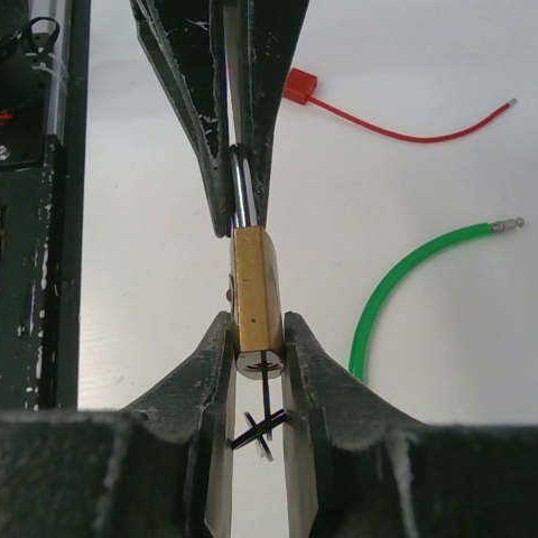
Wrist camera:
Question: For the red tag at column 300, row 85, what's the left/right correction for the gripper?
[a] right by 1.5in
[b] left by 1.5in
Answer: a

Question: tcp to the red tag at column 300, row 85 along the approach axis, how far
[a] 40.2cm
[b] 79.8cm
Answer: a

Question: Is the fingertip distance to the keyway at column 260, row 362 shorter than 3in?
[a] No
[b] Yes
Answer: b

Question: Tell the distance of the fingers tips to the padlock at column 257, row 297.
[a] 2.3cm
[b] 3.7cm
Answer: b

